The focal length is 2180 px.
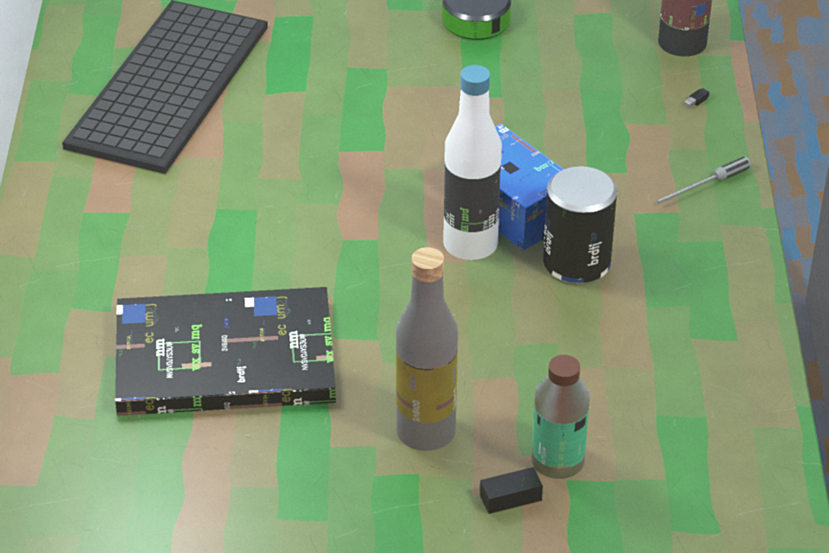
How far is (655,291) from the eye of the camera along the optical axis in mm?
2345

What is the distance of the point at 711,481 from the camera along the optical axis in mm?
2142

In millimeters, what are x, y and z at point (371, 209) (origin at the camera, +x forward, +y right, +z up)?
(2443, -48, 75)

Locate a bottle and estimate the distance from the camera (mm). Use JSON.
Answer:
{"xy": [427, 359], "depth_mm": 2084}

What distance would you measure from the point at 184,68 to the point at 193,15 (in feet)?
0.360

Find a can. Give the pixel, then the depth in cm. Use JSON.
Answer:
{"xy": [579, 225], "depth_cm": 229.1}

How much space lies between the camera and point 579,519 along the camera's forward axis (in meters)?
2.104

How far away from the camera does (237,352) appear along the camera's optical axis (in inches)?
88.28

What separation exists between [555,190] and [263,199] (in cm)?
35.6

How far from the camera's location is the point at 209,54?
262.9 centimetres

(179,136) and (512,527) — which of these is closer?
(512,527)

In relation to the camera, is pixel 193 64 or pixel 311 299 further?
pixel 193 64

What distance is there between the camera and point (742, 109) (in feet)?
8.465

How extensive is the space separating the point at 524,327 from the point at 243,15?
63.3 cm

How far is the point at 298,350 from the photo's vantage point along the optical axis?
7.367ft

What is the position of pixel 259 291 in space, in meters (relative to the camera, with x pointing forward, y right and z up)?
(2.311, -0.164, -0.016)

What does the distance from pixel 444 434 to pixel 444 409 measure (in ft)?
0.114

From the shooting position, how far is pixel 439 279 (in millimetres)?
2043

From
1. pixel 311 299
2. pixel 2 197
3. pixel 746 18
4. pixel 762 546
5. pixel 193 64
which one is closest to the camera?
pixel 762 546
